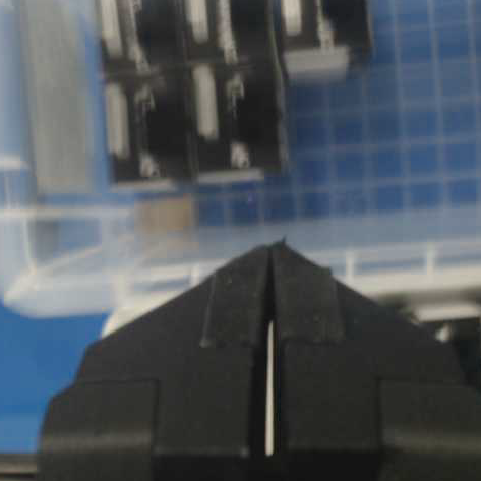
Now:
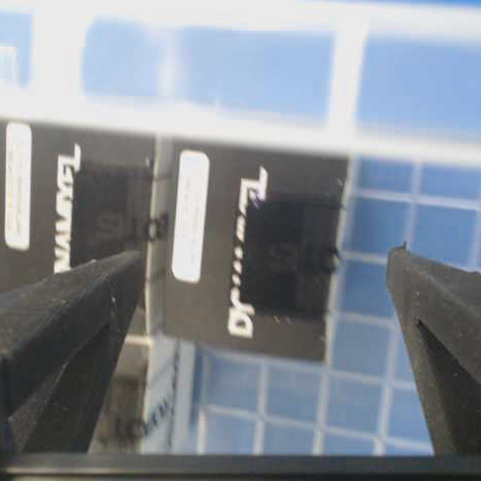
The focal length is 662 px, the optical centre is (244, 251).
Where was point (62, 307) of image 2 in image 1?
on the gripper
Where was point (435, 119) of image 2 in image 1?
out of view
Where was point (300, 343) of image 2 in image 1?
[356, 41]
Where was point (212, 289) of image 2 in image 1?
[304, 25]
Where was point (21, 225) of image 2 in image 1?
[196, 13]
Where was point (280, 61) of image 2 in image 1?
out of view
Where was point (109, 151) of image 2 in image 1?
out of view
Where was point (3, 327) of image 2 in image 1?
on the gripper
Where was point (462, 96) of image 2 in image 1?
out of view
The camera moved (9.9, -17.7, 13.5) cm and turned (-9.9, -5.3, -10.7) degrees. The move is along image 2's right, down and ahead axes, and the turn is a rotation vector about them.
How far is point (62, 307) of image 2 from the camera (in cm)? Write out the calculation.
In image 1: it moves with the camera, so can't triangulate
Depth by eye ≈ 10.5 cm
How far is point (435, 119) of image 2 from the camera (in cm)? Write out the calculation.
In image 1: out of view, so can't triangulate
Depth by eye ≈ 20.7 cm
